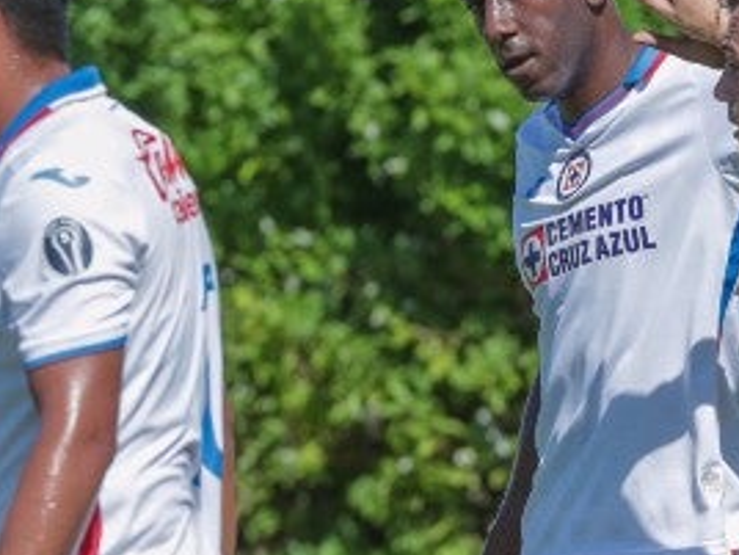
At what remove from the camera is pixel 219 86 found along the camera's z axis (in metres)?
19.8

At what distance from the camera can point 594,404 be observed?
12922 mm

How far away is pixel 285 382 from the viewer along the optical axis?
1998cm

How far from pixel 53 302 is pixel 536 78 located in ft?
8.49

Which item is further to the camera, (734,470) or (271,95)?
(271,95)

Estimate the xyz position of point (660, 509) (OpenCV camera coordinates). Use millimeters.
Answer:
(523, 417, 12815)

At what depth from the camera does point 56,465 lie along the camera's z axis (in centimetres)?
1046

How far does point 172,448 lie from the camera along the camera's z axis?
1112 cm

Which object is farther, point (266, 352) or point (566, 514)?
point (266, 352)

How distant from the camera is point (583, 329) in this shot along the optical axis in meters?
12.9

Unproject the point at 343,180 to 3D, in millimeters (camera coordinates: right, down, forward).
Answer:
(-75, -275, 20340)

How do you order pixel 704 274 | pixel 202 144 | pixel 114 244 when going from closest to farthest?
pixel 114 244 < pixel 704 274 < pixel 202 144

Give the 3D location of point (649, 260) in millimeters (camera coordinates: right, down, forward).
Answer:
(503, -30, 12807)

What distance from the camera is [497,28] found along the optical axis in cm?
1304

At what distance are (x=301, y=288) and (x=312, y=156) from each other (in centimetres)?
40

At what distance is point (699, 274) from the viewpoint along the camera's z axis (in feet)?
41.9

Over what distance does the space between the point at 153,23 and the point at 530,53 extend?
6638 mm

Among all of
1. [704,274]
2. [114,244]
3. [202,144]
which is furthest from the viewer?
[202,144]

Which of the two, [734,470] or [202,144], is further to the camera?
[202,144]

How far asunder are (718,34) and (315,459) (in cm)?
748

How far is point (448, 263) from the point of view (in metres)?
20.2

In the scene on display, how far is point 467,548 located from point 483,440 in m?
0.31

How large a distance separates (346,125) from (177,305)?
8989 mm
